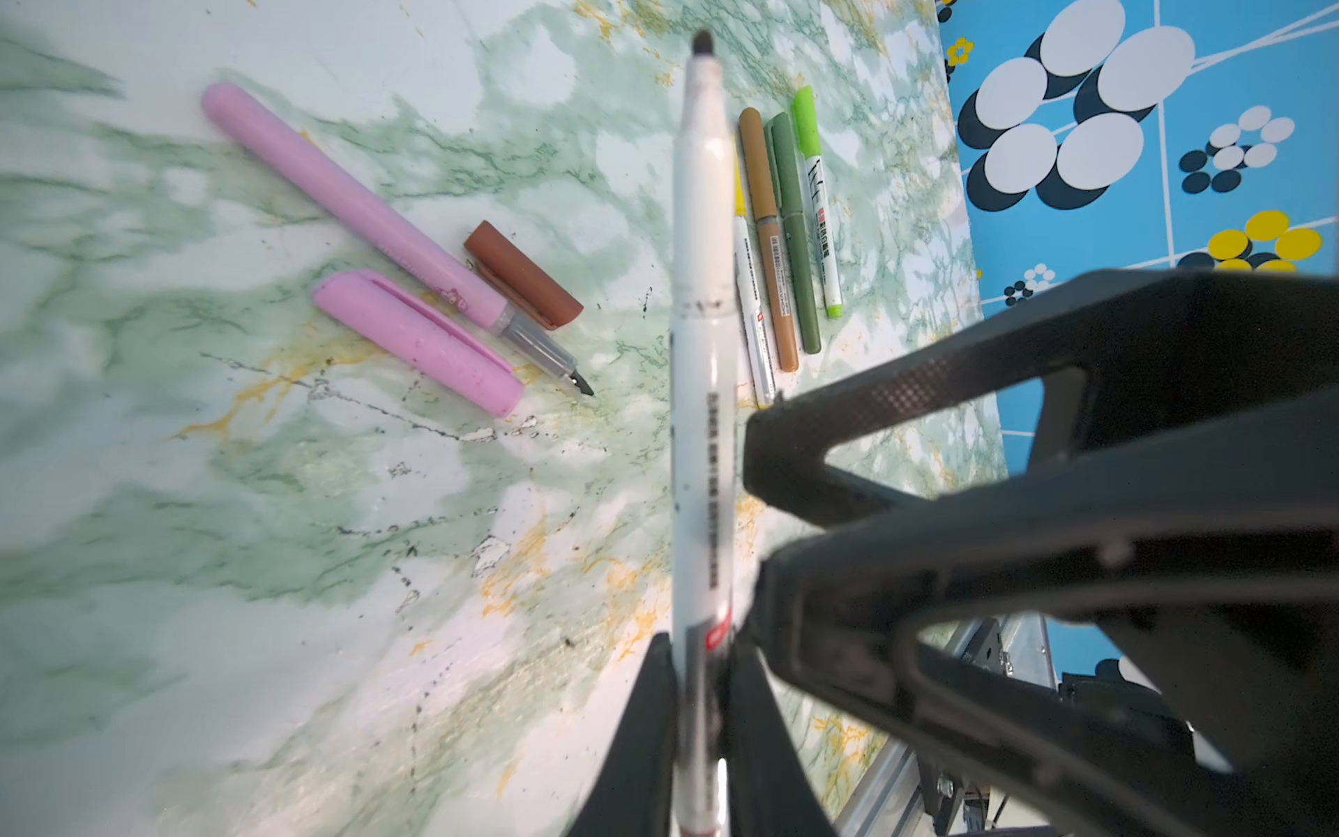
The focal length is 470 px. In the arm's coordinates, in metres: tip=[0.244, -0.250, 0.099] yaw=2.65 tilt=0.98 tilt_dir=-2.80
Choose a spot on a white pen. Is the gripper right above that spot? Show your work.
White pen: pixel (704, 321)
Going straight down, the gripper lands at: (507, 594)
Gap right in the image ~ -0.029 m, ignoring height (the point only appears right of the landing spot because of the viewpoint)
Gap up in the image ~ 0.052 m
Image right, in the arm's axes = (cos(yaw), sin(yaw)) = (cos(2.65), sin(2.65)) = (-0.882, 0.472)
Image up, in the arm's axes = (-sin(yaw), cos(yaw)) = (-0.472, -0.882)
Move = gap right * image right + gap up * image up = -0.029 * (-0.882, 0.472) + 0.052 * (-0.472, -0.882) = (0.001, -0.060) m
New position = tip + move = (0.244, -0.250) + (0.001, -0.060) = (0.245, -0.310) m
Distance to move = sqrt(0.001**2 + (-0.060)**2) = 0.060 m
Lined up (within 0.02 m)? 0.060 >= 0.02, so no
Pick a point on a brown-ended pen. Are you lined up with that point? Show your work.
Brown-ended pen: pixel (750, 120)
Going straight down, the gripper lands at: (507, 594)
Gap right in the image ~ 0.114 m
Gap up in the image ~ 0.221 m
Image right, in the arm's axes = (cos(yaw), sin(yaw)) = (cos(2.65), sin(2.65)) = (-0.882, 0.472)
Image up, in the arm's axes = (-sin(yaw), cos(yaw)) = (-0.472, -0.882)
Move = gap right * image right + gap up * image up = 0.114 * (-0.882, 0.472) + 0.221 * (-0.472, -0.882) = (-0.205, -0.141) m
New position = tip + move = (0.244, -0.250) + (-0.205, -0.141) = (0.039, -0.391) m
Distance to move = sqrt((-0.205)**2 + (-0.141)**2) = 0.249 m
Lined up (within 0.02 m)? 0.249 >= 0.02, so no
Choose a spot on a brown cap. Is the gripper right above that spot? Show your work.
Brown cap: pixel (513, 274)
Going straight down, the gripper lands at: (507, 594)
Gap right in the image ~ -0.010 m
Gap up in the image ~ 0.098 m
Image right, in the arm's axes = (cos(yaw), sin(yaw)) = (cos(2.65), sin(2.65)) = (-0.882, 0.472)
Image up, in the arm's axes = (-sin(yaw), cos(yaw)) = (-0.472, -0.882)
Move = gap right * image right + gap up * image up = -0.010 * (-0.882, 0.472) + 0.098 * (-0.472, -0.882) = (-0.037, -0.091) m
New position = tip + move = (0.244, -0.250) + (-0.037, -0.091) = (0.207, -0.341) m
Distance to move = sqrt((-0.037)**2 + (-0.091)**2) = 0.098 m
Lined up (within 0.02 m)? 0.098 >= 0.02, so no
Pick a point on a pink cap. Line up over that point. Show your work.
Pink cap: pixel (365, 300)
Going straight down, the gripper lands at: (507, 594)
Gap right in the image ~ -0.050 m
Gap up in the image ~ 0.079 m
Image right, in the arm's axes = (cos(yaw), sin(yaw)) = (cos(2.65), sin(2.65)) = (-0.882, 0.472)
Image up, in the arm's axes = (-sin(yaw), cos(yaw)) = (-0.472, -0.882)
Move = gap right * image right + gap up * image up = -0.050 * (-0.882, 0.472) + 0.079 * (-0.472, -0.882) = (0.007, -0.093) m
New position = tip + move = (0.244, -0.250) + (0.007, -0.093) = (0.251, -0.343) m
Distance to move = sqrt(0.007**2 + (-0.093)**2) = 0.093 m
Lined up before moving (within 0.02 m)? 0.093 >= 0.02, so no
